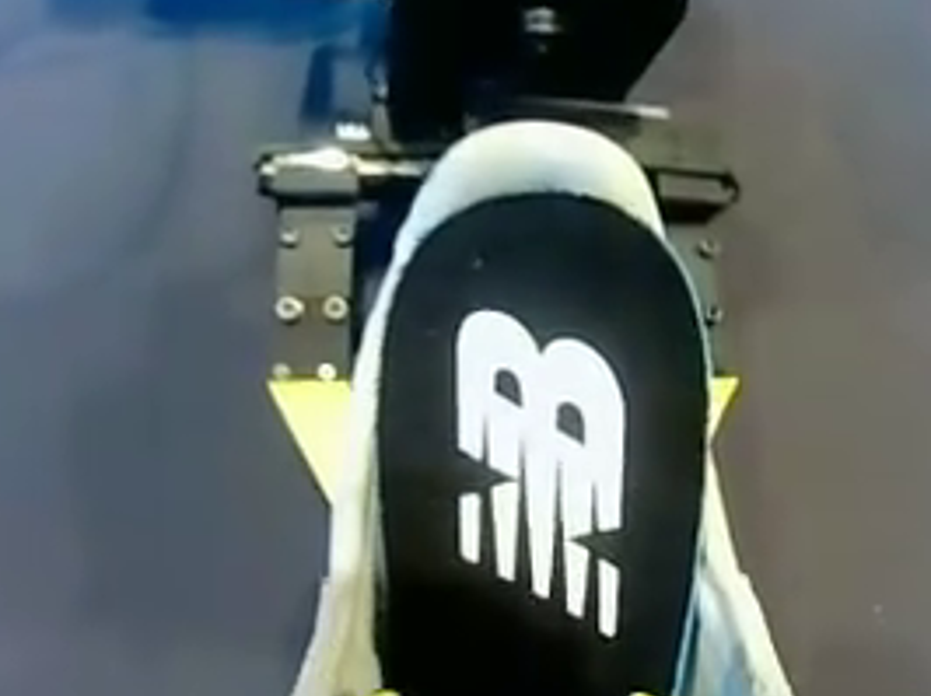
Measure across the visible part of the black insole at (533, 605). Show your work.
Physical size ~ 5.6 cm
Opposite edges: (380, 597), (691, 615)
Size in pixels = sqrt((691 - 380)**2 + (615 - 597)**2) = 312 px
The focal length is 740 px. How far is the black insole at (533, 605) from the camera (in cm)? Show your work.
Distance from the camera = focal length * physical size / size in pixels = 740 * 5.6 / 312 = 13.3 cm
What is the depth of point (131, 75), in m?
0.26
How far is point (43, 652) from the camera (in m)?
0.19
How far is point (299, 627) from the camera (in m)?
0.20
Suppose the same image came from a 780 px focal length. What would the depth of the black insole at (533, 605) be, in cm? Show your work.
Distance from the camera = focal length * physical size / size in pixels = 780 * 5.6 / 312 = 14.0 cm
